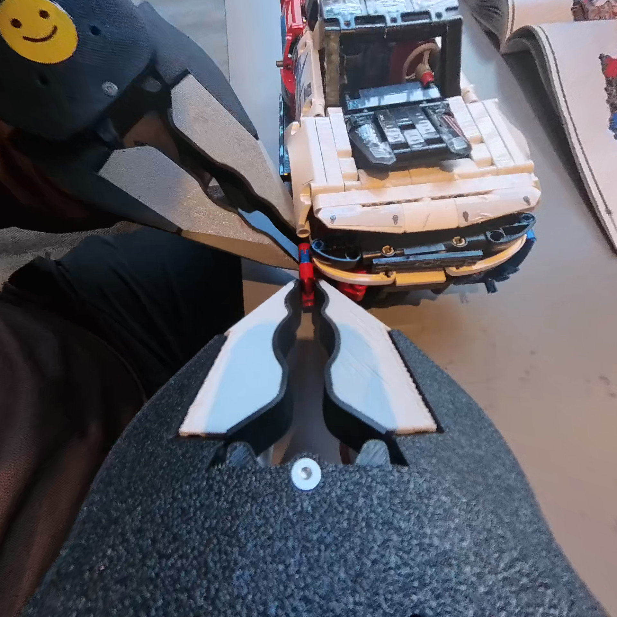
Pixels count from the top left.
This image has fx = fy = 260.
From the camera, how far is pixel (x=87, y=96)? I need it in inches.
about 4.3 inches
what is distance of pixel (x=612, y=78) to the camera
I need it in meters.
about 0.229 meters
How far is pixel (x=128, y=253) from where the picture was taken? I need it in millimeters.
about 300 millimeters
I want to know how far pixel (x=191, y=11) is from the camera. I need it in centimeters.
about 172.5 centimeters
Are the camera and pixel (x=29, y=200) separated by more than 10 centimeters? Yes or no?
yes
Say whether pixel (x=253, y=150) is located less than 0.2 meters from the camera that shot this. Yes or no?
yes
